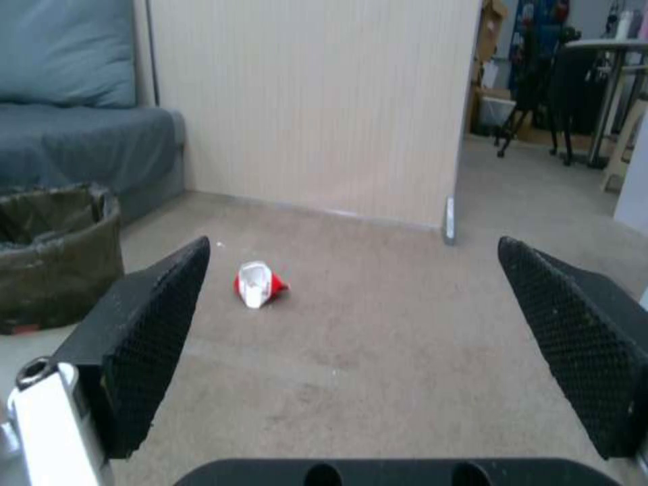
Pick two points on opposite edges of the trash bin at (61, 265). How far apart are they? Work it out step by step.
Real size: about 23.2 cm
Edges: (61, 187), (61, 325)
Apparent size = 325 - 187 = 138 px
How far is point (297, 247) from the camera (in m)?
1.15
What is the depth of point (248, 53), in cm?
136.6
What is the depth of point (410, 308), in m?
0.89
